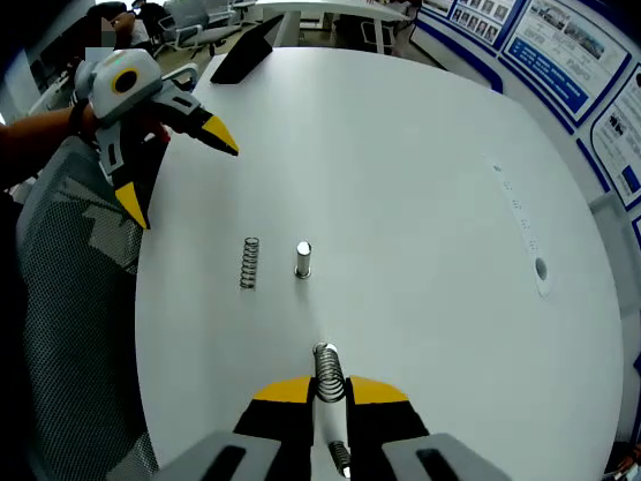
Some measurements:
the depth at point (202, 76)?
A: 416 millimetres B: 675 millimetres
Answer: A: 416 millimetres
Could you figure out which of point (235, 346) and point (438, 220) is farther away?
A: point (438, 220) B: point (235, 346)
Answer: A: point (438, 220)
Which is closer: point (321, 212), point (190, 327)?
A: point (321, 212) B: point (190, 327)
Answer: B: point (190, 327)
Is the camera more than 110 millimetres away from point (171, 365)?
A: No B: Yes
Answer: B: Yes
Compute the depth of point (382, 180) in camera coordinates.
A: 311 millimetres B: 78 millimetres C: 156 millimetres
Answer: A: 311 millimetres
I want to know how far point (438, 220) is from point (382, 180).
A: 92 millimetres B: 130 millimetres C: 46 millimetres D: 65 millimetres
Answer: A: 92 millimetres
